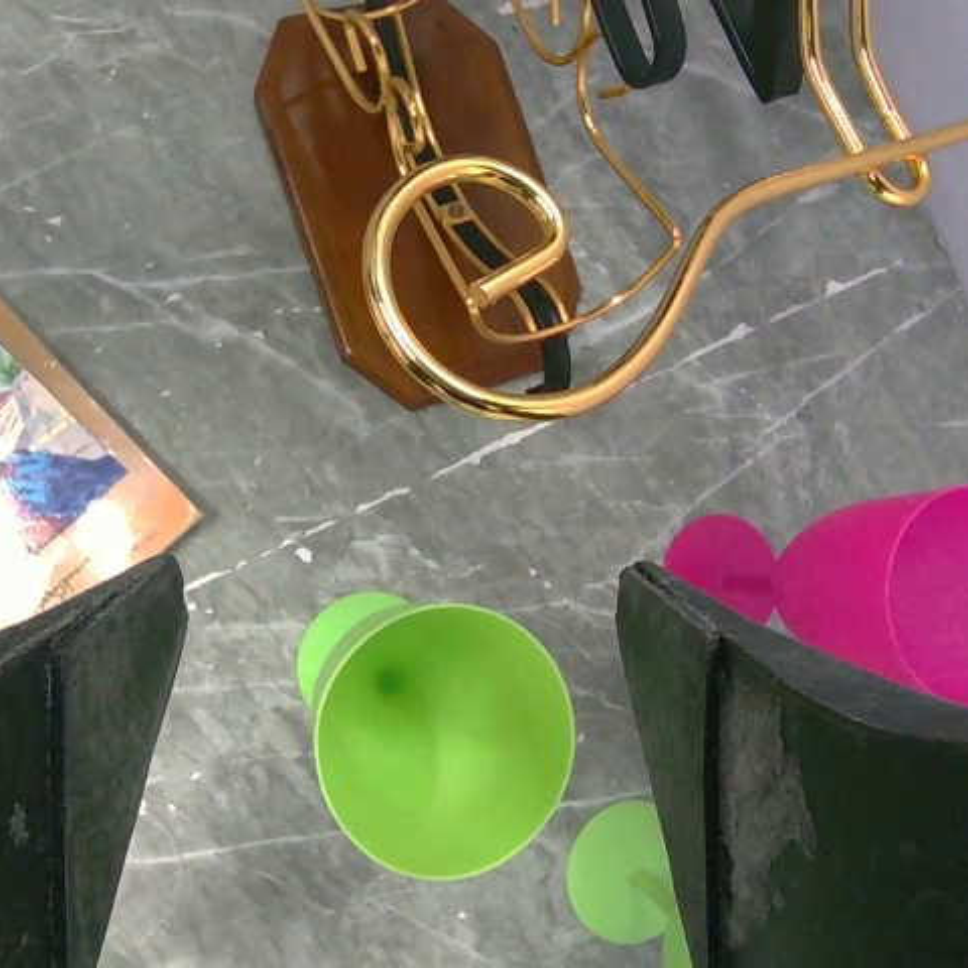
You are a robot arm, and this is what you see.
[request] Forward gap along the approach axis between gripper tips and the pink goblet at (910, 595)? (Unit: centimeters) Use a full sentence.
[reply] The approach depth from the fingertips to the pink goblet at (910, 595) is about 10.0 centimeters.
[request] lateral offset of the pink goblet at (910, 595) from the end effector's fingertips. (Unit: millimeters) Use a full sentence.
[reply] The arm's lateral step to align the jaws with the pink goblet at (910, 595) is 216 millimeters right.
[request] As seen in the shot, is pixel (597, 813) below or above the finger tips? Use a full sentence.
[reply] Pixel (597, 813) appears below the finger tips in the shot.
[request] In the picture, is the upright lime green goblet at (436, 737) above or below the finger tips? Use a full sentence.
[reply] The upright lime green goblet at (436, 737) appears below the finger tips in the picture.
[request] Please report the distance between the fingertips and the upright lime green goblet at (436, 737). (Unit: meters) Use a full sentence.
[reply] Right now, the upright lime green goblet at (436, 737) is 0.199 meters from the gripper tips.
